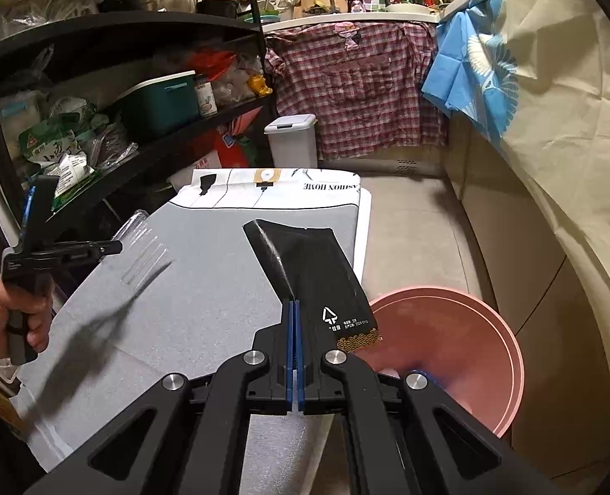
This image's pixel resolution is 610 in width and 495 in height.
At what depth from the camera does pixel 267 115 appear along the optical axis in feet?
3.74

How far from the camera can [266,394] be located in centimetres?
6.7

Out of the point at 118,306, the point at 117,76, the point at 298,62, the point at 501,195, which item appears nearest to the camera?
the point at 118,306

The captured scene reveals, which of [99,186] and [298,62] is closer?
[99,186]

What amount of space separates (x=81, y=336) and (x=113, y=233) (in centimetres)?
39.1

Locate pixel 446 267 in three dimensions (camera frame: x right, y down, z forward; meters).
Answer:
(0.445, 0.065, 0.727)

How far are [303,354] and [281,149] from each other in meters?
1.06

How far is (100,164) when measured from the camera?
424 millimetres

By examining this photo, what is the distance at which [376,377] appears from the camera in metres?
0.07

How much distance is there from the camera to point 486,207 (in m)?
0.58

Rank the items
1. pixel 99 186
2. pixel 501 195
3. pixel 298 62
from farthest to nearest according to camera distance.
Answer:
pixel 298 62, pixel 501 195, pixel 99 186

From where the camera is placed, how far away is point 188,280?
0.35 m

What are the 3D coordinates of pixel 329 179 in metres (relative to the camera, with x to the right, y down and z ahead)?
(0.051, -0.140, 0.523)

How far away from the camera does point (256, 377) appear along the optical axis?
0.07m

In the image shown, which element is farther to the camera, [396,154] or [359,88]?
[396,154]

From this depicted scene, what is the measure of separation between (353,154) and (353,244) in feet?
3.09

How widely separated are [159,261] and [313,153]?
926mm

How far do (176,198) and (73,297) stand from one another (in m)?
0.34

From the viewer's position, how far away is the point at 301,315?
0.11m

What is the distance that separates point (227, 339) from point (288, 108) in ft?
3.77

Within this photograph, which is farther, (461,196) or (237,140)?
(237,140)

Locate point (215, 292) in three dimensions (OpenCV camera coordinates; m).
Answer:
(-0.119, 0.061, 0.330)

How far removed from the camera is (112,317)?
0.30 metres
